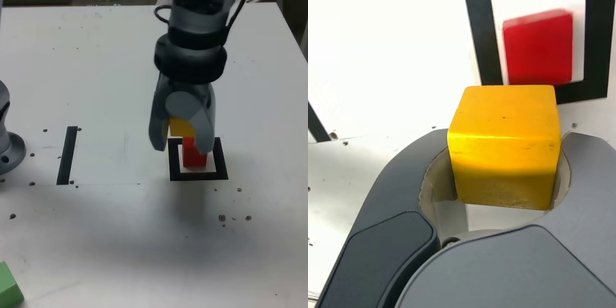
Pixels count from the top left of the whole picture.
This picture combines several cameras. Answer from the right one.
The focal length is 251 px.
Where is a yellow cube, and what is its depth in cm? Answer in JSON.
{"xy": [505, 146], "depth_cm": 9.0}
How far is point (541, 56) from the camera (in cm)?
17.7
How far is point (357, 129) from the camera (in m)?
0.26
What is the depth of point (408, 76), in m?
0.21
